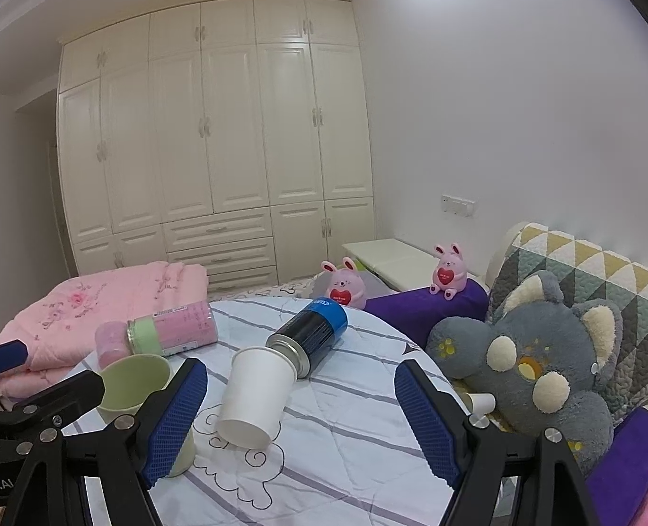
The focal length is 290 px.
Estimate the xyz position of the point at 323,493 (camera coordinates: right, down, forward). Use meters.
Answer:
(0.004, 0.186, 0.184)

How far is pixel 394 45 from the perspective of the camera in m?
1.442

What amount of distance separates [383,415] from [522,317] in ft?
1.875

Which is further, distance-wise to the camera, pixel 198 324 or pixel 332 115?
pixel 332 115

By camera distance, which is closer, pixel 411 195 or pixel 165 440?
pixel 165 440

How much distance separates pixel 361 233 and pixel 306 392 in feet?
6.614

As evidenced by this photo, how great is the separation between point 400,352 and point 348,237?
1.899 metres

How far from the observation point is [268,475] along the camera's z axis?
0.202 m

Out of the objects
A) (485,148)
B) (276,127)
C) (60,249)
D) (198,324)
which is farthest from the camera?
(60,249)

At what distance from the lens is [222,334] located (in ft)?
1.435

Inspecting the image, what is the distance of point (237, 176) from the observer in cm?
189.0

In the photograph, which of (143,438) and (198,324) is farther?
(198,324)

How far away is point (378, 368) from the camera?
34.4 cm

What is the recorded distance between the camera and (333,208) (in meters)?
2.151

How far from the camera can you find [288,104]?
1.850 m

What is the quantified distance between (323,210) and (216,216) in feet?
2.521

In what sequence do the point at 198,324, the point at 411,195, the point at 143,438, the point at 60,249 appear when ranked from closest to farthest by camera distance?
the point at 143,438
the point at 198,324
the point at 411,195
the point at 60,249

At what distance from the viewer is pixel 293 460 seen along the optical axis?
0.717 ft

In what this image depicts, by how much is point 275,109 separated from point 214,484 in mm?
2095

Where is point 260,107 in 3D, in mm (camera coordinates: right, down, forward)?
(-415, -1096, 1799)

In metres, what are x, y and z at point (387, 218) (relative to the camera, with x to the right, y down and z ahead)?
(0.456, -0.321, 2.039)

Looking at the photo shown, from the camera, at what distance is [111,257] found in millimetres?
1735

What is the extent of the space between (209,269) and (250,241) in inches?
14.08
